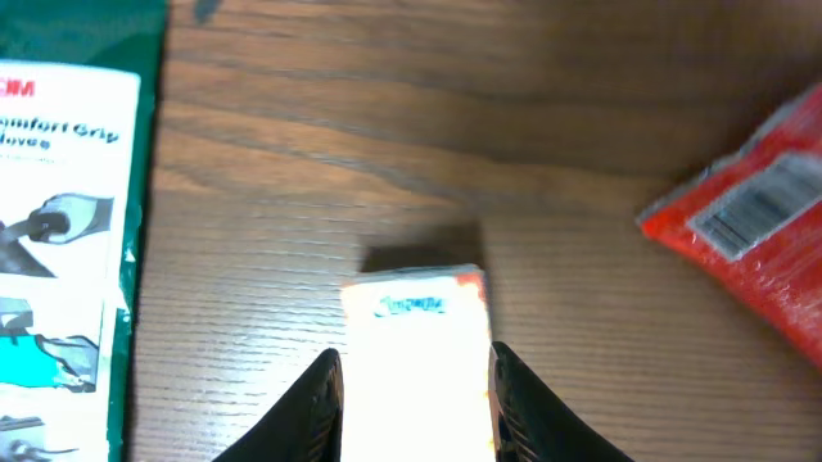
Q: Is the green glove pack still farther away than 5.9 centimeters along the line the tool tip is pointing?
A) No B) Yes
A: B
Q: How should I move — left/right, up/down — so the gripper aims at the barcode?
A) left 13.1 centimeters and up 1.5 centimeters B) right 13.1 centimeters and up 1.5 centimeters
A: B
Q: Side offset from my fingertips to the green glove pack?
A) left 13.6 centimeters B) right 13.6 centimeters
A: A
